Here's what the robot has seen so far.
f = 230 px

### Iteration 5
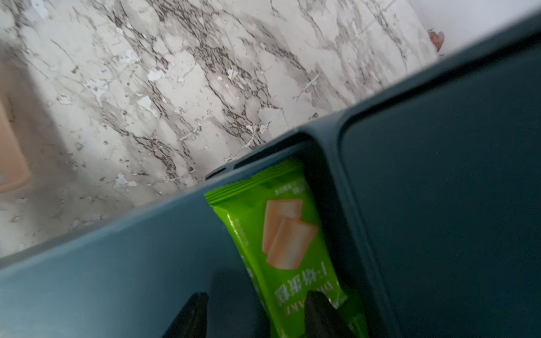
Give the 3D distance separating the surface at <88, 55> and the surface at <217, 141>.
109mm
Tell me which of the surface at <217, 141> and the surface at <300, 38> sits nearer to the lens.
the surface at <217, 141>
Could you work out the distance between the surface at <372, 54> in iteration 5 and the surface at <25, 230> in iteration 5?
368mm
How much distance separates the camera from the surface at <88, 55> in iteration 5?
159mm

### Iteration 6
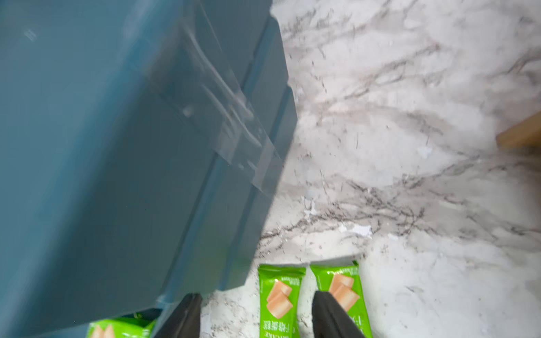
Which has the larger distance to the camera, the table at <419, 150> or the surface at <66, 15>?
the table at <419, 150>

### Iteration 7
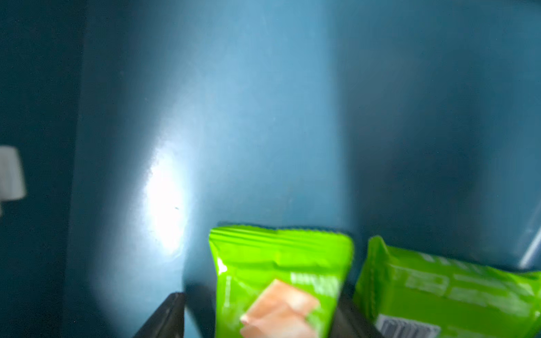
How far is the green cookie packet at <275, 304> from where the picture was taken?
83mm

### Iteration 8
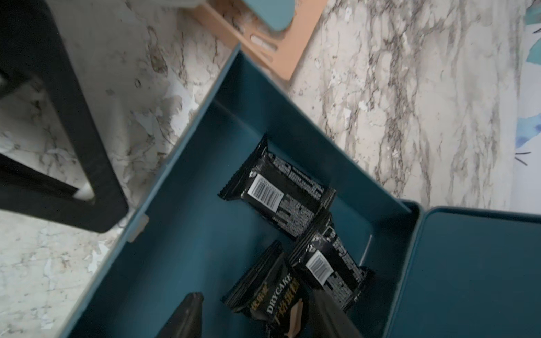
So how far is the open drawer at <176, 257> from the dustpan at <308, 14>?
193mm
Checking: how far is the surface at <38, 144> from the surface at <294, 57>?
166mm

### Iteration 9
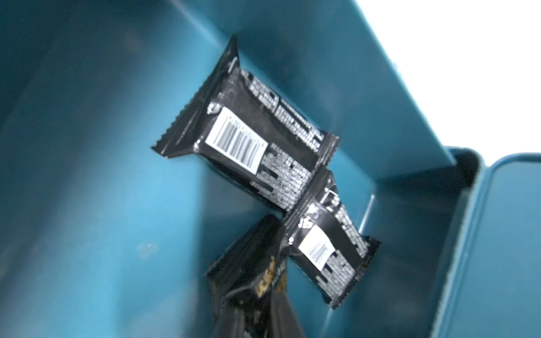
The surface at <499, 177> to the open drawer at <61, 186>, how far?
160mm
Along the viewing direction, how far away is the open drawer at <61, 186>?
73mm
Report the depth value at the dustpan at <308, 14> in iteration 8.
184mm
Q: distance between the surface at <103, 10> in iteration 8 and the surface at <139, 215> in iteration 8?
119mm

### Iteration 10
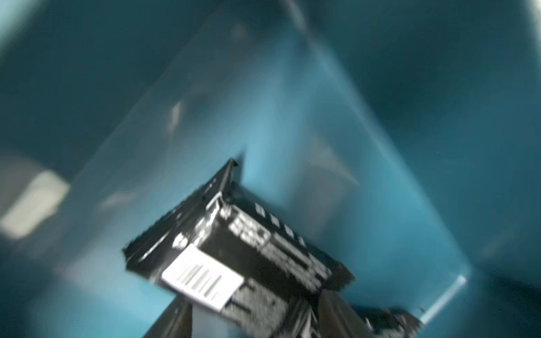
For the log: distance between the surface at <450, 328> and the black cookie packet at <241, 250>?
138mm
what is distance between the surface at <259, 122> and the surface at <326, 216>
54mm
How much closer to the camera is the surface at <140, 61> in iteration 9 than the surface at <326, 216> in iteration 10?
29mm
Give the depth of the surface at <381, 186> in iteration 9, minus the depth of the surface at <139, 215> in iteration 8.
79mm
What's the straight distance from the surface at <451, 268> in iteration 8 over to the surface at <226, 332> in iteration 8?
146mm
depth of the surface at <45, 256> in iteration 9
72mm
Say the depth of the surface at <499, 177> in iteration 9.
95mm
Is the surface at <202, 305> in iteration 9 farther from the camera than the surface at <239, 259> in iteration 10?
yes
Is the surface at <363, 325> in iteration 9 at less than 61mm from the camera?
no
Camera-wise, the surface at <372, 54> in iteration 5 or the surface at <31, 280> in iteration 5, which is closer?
the surface at <31, 280> in iteration 5
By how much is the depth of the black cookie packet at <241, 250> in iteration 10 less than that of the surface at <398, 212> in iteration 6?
164mm
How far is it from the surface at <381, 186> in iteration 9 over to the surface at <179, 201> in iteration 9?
144mm
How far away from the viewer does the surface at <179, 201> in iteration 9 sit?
99mm
